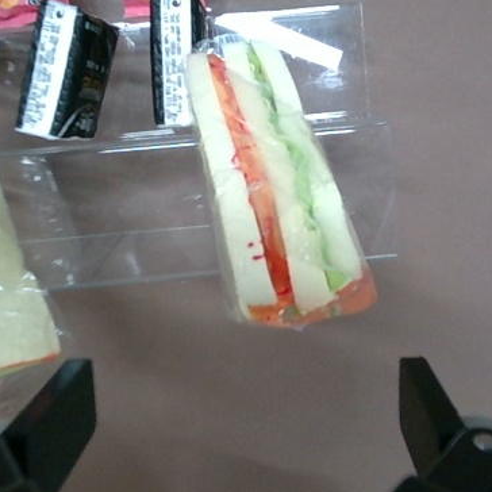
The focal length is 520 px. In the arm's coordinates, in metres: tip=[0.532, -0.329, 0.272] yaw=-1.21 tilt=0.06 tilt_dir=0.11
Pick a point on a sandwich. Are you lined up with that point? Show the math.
Sandwich: at (295, 268)
Spot straight below the gripper: (270, 224)
Offset right in the image ≈ 0.014 m
Offset up in the image ≈ 0.022 m (measured parallel to the ground, though from here the point appears below the landing spot)
Image right, in the arm's axes = (cos(yaw), sin(yaw)) = (cos(-1.21), sin(-1.21)) = (0.353, -0.936)
Image up, in the arm's axes = (-sin(yaw), cos(yaw)) = (0.936, 0.353)
Move = offset right * image right + offset up * image up = 0.014 * (0.353, -0.936) + 0.022 * (0.936, 0.353) = (0.026, -0.005) m
Goal = tip + move = (0.532, -0.329) + (0.026, -0.005) = (0.558, -0.334) m
Distance to move = sqrt(0.026^2 + (-0.005)^2) = 0.026 m
Lined up (within 0.02 m)? 0.026 >= 0.02, so no
